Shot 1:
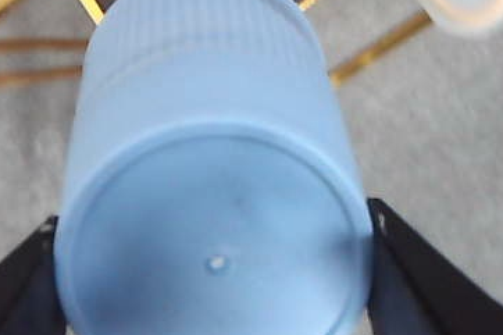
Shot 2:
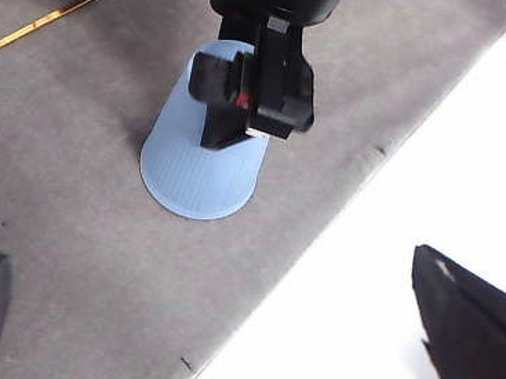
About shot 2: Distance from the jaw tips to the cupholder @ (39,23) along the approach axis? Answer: About 14.7 inches.
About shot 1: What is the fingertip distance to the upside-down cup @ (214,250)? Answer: About 0.6 inches.
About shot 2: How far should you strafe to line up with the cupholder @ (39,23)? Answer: 5.3 inches to the left.
